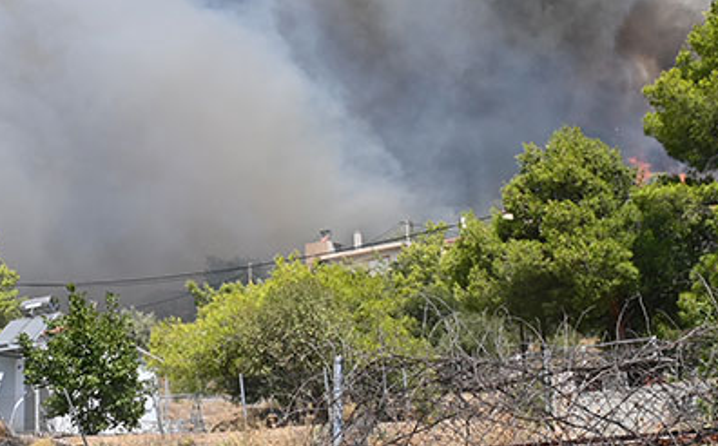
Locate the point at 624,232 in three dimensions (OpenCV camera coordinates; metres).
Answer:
(7.56, 0.28, 30.29)

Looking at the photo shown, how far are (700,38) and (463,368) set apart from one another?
2437 centimetres

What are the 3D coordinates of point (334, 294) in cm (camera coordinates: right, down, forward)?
(-87, 252, 3720)

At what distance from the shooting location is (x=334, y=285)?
3894 centimetres

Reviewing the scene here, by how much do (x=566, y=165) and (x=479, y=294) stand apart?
448cm

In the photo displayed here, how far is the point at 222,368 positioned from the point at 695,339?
30.3 m

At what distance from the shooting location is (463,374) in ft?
23.5

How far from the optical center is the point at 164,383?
46448mm

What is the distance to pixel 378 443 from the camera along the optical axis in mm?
7278

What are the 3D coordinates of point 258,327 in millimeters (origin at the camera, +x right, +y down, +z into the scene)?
(-3369, 3478, 35213)

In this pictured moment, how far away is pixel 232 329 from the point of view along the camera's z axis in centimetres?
3650

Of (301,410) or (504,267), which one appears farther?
(504,267)

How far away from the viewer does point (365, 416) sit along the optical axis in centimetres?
739

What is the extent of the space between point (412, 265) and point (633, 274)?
1063 inches

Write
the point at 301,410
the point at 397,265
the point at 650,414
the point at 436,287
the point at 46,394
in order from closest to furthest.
the point at 650,414 → the point at 301,410 → the point at 436,287 → the point at 46,394 → the point at 397,265

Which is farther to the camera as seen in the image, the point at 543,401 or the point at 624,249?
the point at 624,249

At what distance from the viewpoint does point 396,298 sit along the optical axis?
42.7 meters

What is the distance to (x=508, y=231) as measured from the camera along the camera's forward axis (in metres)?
31.2

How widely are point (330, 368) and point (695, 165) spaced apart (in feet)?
78.7

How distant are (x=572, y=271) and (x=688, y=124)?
5.08 meters

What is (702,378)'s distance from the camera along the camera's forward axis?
21.5ft

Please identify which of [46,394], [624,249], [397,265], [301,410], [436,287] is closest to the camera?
[301,410]

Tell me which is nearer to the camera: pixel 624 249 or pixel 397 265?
pixel 624 249
